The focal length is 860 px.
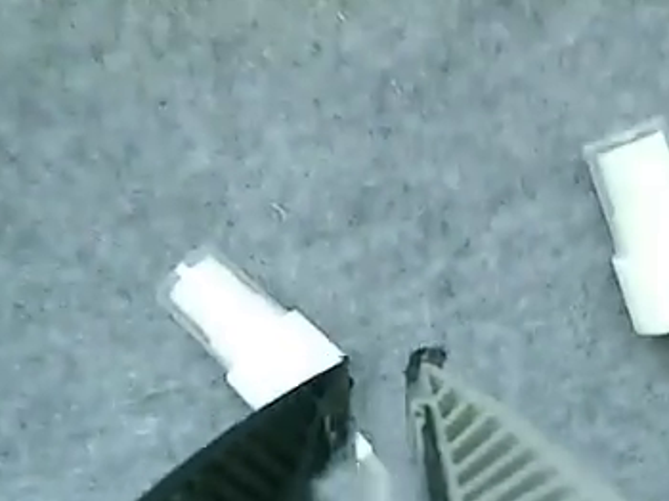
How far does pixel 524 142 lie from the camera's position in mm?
183

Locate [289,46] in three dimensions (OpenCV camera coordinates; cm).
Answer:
(-1.0, -4.4, 19.0)

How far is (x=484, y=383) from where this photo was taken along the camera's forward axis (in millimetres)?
195

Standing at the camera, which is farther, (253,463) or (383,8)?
(383,8)

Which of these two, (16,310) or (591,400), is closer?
(591,400)

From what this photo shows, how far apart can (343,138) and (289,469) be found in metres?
0.095

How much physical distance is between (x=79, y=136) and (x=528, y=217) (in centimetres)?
10.5

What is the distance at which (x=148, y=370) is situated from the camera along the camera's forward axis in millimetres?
213

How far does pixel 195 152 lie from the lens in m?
0.200

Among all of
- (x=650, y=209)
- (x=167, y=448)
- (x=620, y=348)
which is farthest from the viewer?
(x=167, y=448)

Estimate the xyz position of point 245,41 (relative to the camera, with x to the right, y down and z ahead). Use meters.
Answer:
(-0.019, -0.046, 0.192)

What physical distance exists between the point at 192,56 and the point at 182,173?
2.6 centimetres

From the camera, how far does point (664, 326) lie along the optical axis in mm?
165

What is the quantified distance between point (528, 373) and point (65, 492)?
12.2cm

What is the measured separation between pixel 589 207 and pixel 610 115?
20mm

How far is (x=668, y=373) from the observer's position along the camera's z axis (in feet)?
0.608

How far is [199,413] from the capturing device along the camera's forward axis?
0.698 ft

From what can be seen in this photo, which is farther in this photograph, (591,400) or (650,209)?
(591,400)

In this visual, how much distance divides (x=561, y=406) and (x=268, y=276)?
7.3cm

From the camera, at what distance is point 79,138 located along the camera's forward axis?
0.206 meters

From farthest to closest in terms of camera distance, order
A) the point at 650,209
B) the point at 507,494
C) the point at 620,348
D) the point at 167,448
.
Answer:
the point at 167,448 > the point at 620,348 > the point at 650,209 > the point at 507,494

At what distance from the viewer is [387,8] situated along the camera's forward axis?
18.4 centimetres

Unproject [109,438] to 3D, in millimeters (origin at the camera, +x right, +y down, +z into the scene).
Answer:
(-56, 47, 220)
